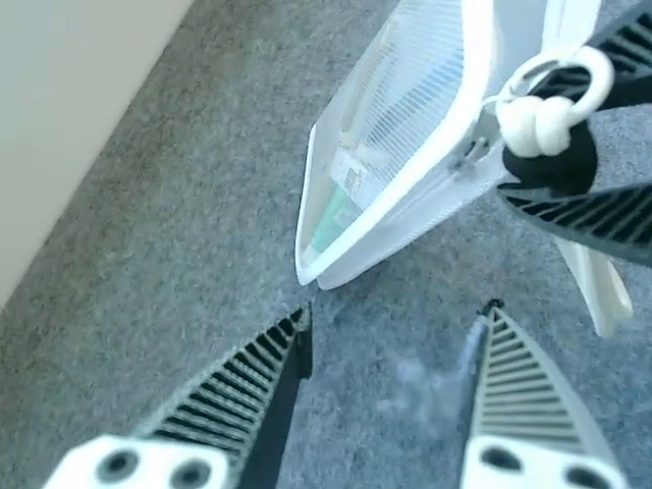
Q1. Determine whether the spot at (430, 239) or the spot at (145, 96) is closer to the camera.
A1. the spot at (430, 239)

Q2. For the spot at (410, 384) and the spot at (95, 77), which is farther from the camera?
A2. the spot at (95, 77)

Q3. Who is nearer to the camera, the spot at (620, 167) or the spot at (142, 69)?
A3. the spot at (620, 167)

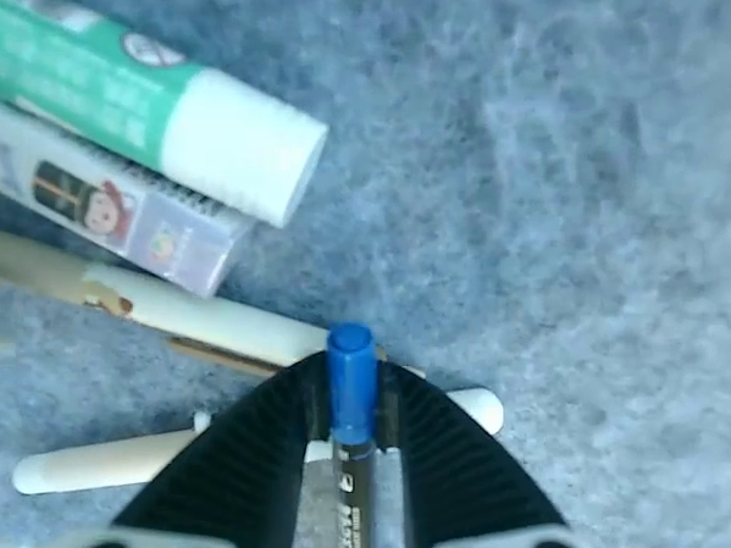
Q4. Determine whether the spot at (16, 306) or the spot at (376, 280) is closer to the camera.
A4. the spot at (376, 280)

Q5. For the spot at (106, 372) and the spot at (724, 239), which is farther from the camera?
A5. the spot at (106, 372)

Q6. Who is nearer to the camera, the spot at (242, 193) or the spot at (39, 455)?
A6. the spot at (242, 193)

